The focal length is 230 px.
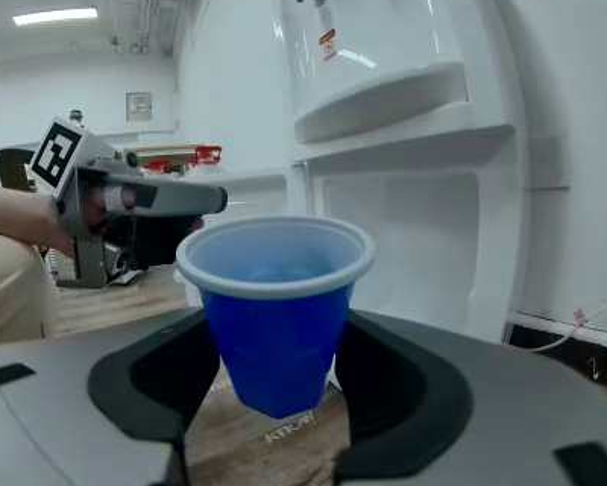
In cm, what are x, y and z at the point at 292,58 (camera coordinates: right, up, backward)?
(-1.3, 29.4, -29.4)

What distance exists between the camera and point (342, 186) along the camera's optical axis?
36.5 centimetres

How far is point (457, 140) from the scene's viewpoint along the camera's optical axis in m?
0.181

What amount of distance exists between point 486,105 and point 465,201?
0.232 m

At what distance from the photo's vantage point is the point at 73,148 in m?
0.129

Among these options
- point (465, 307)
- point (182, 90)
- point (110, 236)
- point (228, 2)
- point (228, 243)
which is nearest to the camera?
point (228, 243)

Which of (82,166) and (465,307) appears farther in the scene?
(465,307)

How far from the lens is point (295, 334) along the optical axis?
0.071m

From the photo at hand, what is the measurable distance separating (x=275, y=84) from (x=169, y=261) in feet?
2.934

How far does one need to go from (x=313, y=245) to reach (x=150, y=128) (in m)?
4.553

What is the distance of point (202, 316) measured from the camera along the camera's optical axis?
8.5cm

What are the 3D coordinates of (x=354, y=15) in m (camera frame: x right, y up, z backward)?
(0.075, 0.287, -0.206)

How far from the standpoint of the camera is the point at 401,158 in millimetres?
239

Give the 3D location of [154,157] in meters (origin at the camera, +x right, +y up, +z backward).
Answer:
(-1.274, 0.689, -1.615)

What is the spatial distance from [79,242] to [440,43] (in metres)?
0.380

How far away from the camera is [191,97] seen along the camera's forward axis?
82.65 inches

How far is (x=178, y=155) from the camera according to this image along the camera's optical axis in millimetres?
1764

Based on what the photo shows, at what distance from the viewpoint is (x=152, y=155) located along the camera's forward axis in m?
1.591

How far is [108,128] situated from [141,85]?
979 mm

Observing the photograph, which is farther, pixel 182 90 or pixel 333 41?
pixel 182 90

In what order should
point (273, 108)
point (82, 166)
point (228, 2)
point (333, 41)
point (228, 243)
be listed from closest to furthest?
point (228, 243) < point (82, 166) < point (333, 41) < point (273, 108) < point (228, 2)

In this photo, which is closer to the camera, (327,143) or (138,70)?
(327,143)

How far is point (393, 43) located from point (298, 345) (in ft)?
0.951
